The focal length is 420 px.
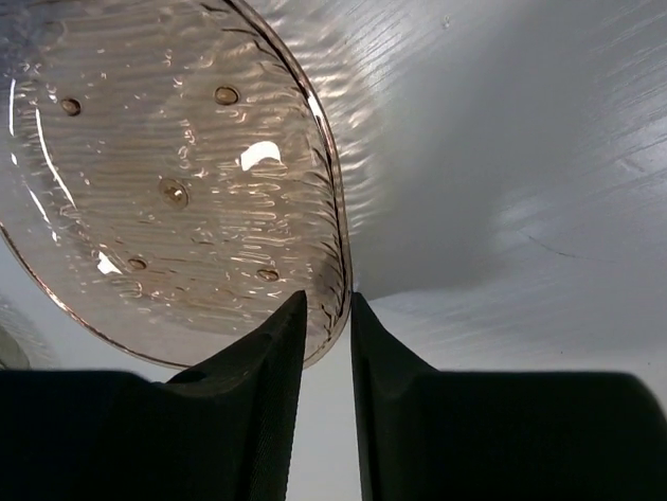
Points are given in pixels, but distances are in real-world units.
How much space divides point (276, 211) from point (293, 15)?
5.9cm

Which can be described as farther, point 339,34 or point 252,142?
point 252,142

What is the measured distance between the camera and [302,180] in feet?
0.431

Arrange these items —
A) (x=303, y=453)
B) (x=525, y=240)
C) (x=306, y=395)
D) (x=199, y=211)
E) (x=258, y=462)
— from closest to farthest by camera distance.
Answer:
(x=258, y=462) → (x=525, y=240) → (x=199, y=211) → (x=306, y=395) → (x=303, y=453)

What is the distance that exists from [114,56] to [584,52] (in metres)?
0.130

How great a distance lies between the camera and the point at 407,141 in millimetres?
114

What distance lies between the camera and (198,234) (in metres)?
0.157

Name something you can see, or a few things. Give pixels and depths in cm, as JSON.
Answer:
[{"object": "tan plate", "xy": [165, 177], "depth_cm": 14.6}]

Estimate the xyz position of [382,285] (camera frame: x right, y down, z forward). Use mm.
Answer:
(17, 12, 143)

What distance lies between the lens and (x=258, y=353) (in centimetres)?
9.3

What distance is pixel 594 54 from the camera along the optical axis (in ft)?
0.298

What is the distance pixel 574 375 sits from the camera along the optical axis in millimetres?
34

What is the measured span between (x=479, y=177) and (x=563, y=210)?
2.5 centimetres

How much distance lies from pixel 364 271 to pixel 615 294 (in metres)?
0.076

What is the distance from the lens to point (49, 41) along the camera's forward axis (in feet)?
0.432

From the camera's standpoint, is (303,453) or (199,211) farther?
(303,453)

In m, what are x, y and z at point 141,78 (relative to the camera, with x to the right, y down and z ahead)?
(-0.060, -0.053, 0.129)

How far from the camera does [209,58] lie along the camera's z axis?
4.71 inches
